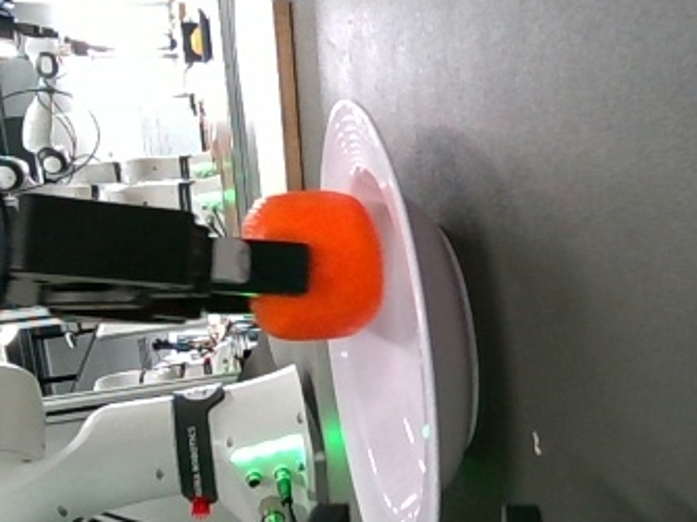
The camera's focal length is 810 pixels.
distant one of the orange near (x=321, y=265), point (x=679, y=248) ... the orange near (x=321, y=265)
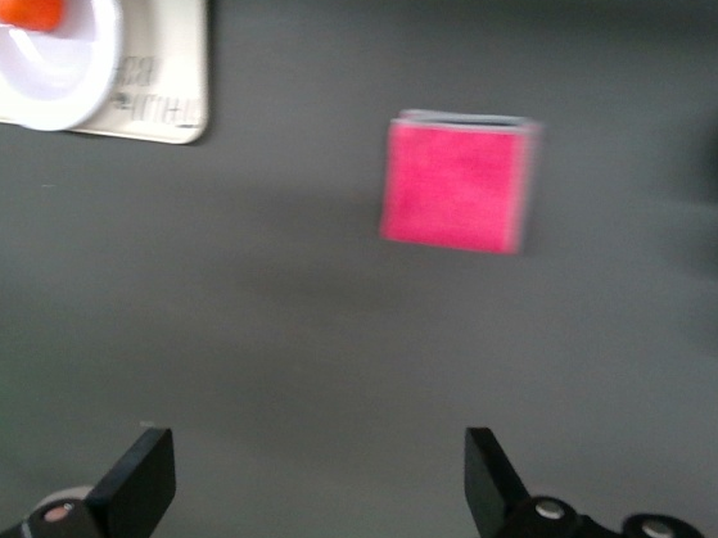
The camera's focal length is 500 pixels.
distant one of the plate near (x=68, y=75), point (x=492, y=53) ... the plate near (x=68, y=75)
